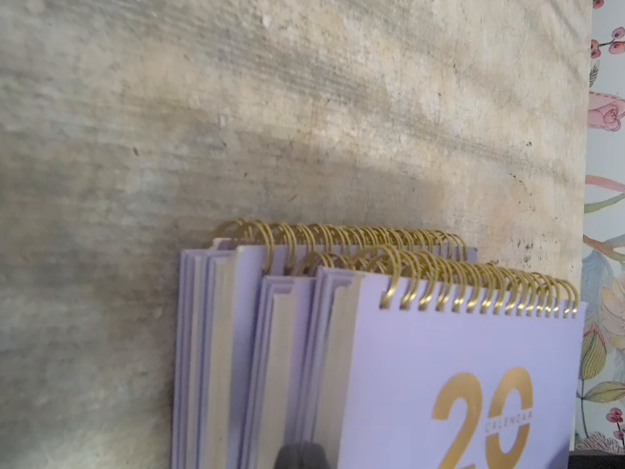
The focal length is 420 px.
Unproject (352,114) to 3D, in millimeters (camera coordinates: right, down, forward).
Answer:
(17, -48, 181)

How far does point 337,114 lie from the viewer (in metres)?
0.174

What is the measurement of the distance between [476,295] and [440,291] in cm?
2.2

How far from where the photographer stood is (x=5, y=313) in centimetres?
9.2

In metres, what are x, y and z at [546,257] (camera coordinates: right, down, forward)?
(0.226, 0.021, 0.417)

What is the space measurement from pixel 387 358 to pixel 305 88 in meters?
0.099

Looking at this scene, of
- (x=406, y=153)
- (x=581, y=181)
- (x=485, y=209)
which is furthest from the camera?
(x=581, y=181)

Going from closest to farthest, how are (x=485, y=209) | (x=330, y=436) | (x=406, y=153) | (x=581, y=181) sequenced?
(x=330, y=436)
(x=406, y=153)
(x=485, y=209)
(x=581, y=181)

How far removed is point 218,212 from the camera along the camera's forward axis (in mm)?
133

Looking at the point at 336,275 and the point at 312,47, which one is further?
the point at 312,47

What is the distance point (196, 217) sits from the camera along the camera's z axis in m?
0.127

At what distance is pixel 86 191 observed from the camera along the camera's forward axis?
104 millimetres

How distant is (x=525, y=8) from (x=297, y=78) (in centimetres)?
28.0

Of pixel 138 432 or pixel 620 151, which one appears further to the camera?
pixel 620 151

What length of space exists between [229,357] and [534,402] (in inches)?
4.97

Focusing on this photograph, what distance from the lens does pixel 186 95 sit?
0.123 meters

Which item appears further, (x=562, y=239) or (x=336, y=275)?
(x=562, y=239)

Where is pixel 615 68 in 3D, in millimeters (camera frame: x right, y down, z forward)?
(405, -209, 577)

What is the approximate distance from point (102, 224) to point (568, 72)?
1.637 ft

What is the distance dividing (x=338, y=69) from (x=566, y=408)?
0.553 ft

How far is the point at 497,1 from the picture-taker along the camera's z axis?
29.8cm

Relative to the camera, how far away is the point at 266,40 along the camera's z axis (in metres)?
0.144

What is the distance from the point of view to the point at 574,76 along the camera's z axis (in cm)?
47.8
